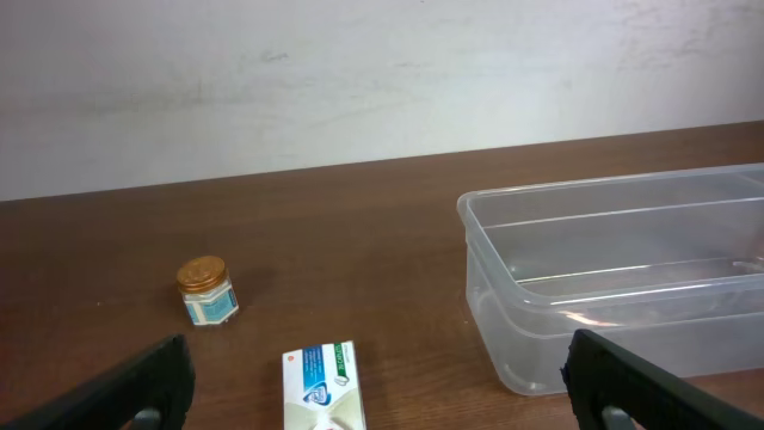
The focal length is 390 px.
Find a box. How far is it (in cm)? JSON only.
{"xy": [322, 388], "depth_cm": 24.9}
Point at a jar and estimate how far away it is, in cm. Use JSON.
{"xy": [205, 287], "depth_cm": 31.7}
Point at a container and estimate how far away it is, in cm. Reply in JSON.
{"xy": [622, 257], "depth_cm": 34.7}
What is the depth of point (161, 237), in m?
0.468
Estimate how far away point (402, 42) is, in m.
0.563
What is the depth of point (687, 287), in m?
0.212
